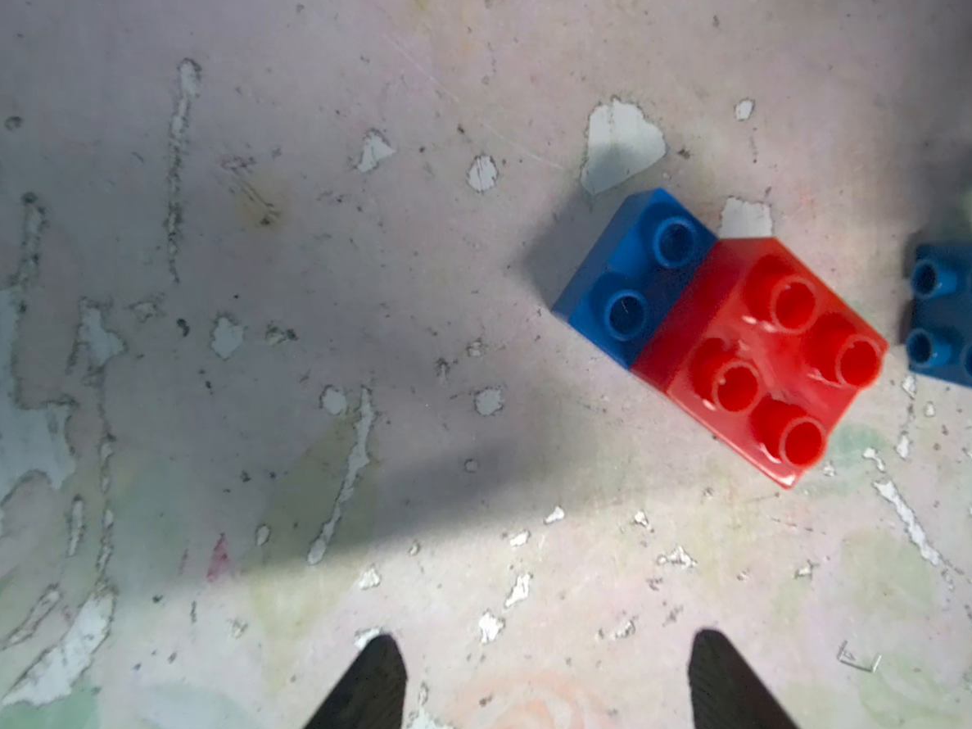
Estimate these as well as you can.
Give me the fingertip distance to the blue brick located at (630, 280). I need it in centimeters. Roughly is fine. 6 cm
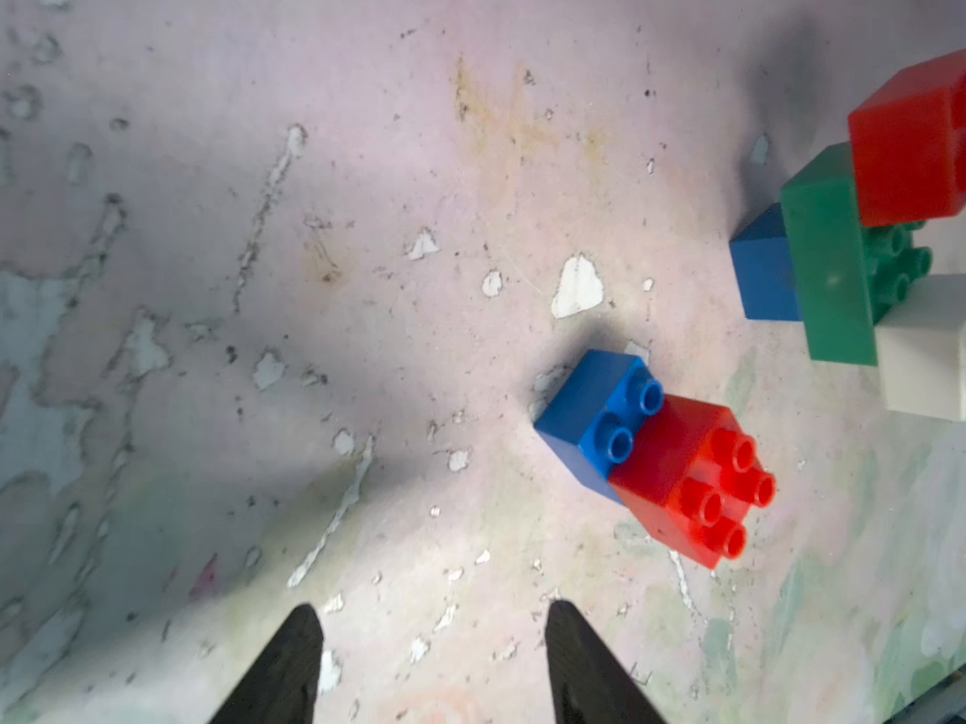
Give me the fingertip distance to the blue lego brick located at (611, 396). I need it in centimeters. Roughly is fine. 7 cm
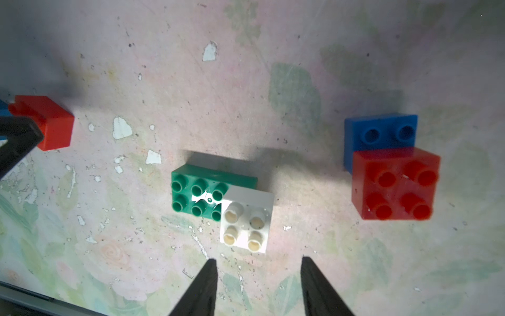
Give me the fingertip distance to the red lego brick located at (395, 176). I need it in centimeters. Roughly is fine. 8 cm
